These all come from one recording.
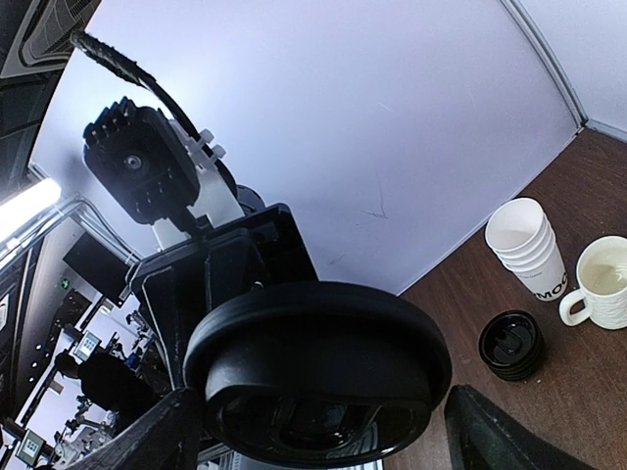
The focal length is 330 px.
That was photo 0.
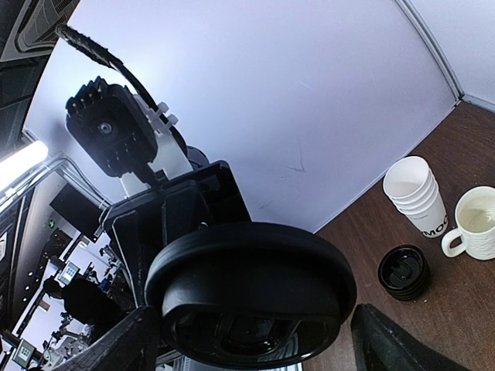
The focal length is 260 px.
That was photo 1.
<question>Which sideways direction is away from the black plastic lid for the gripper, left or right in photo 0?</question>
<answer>left</answer>
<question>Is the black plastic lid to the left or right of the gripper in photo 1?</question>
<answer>right</answer>
